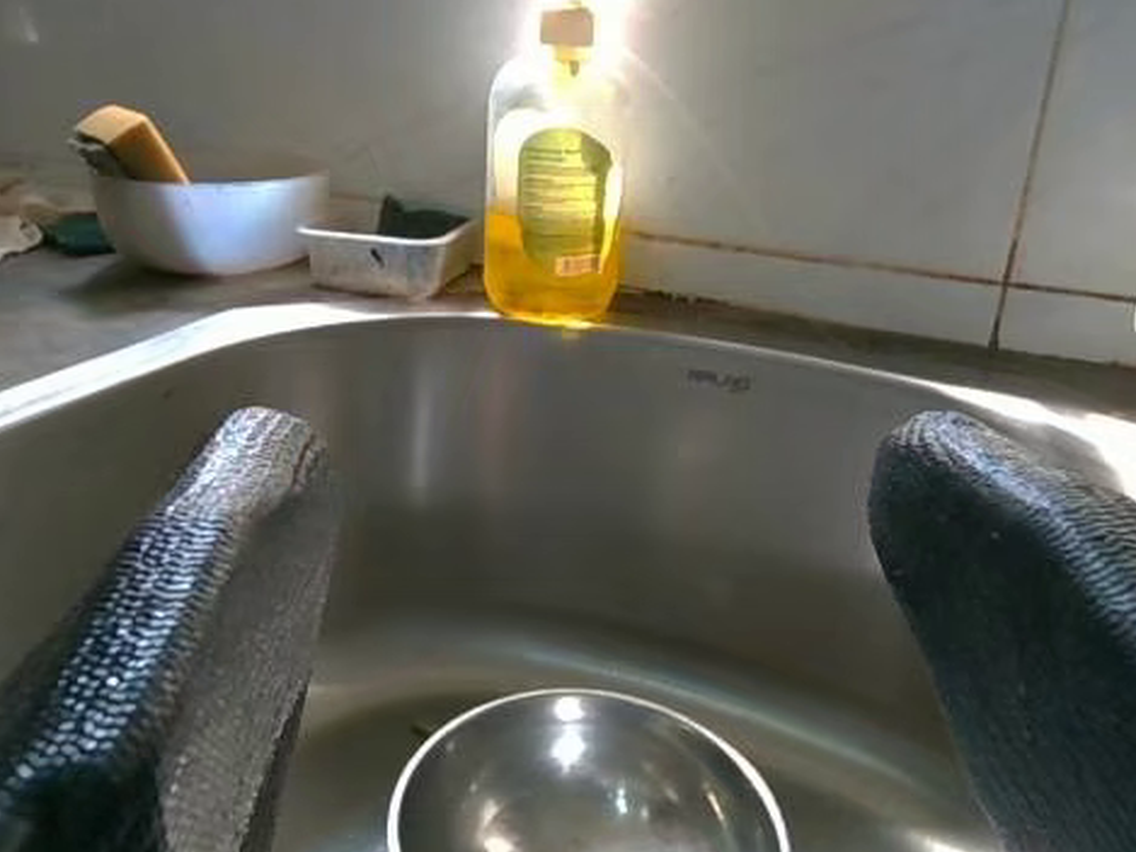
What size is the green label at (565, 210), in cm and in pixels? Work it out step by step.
Actual span ≈ 6.9 cm
Endpoints: (565, 129), (565, 274)
Span in pixels = 274 - 129 = 145 px
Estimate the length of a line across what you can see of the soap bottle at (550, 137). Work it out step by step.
Actual span ≈ 6.7 cm
Endpoints: (487, 135), (623, 140)
Span in pixels = √((623 - 487)² + (140 - 135)²) = 136 px
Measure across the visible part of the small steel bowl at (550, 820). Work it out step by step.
Actual span ≈ 14.6 cm
Endpoints: (388, 820), (781, 820)
Span in pixels = 781 - 388 = 393 px
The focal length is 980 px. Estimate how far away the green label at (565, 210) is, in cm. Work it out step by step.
Depth = focal length · actual span / span in pixels = 980 · 6.9 / 145 = 46.6 cm
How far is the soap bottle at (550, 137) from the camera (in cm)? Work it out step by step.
Depth = focal length · actual span / span in pixels = 980 · 6.7 / 136 = 48.3 cm
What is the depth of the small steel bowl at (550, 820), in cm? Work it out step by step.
Depth = focal length · actual span / span in pixels = 980 · 14.6 / 393 = 36.4 cm
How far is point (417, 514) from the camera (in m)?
0.487
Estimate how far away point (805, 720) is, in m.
0.452
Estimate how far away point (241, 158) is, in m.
0.626
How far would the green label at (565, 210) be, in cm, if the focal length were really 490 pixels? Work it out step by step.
Depth = focal length · actual span / span in pixels = 490 · 6.9 / 145 = 23.3 cm
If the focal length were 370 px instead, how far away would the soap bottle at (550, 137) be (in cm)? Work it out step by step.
Depth = focal length · actual span / span in pixels = 370 · 6.7 / 136 = 18.2 cm
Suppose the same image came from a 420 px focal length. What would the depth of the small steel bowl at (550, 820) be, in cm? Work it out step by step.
Depth = focal length · actual span / span in pixels = 420 · 14.6 / 393 = 15.6 cm
